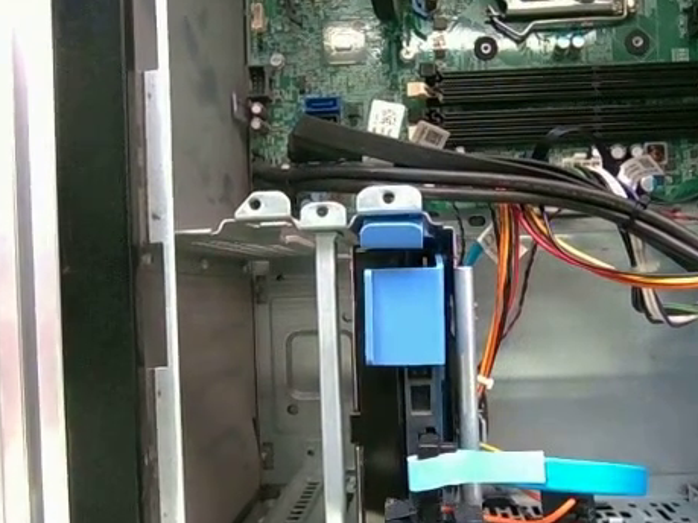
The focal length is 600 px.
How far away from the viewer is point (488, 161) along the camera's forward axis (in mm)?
233

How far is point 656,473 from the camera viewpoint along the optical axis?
294 millimetres

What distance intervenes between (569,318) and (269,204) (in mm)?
201

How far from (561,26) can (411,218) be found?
19.3cm

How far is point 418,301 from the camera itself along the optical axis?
15.9 centimetres

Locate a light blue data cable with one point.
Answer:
[563,475]

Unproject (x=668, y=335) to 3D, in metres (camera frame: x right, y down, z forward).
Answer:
(0.166, 0.038, 0.298)

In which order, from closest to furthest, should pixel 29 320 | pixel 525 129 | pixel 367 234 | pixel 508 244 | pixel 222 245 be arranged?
pixel 367 234
pixel 222 245
pixel 508 244
pixel 525 129
pixel 29 320

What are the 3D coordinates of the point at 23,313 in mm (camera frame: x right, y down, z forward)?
(-178, 29, 342)

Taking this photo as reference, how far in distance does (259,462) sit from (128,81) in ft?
0.69

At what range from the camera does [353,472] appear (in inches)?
6.48

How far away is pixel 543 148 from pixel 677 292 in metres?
0.10

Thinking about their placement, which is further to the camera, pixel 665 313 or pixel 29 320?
pixel 29 320

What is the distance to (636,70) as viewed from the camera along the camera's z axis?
0.938 ft

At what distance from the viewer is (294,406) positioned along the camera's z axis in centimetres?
31.7

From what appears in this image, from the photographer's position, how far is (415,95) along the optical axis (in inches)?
11.43

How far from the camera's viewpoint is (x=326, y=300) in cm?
16.6

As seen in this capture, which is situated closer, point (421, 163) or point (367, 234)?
point (367, 234)
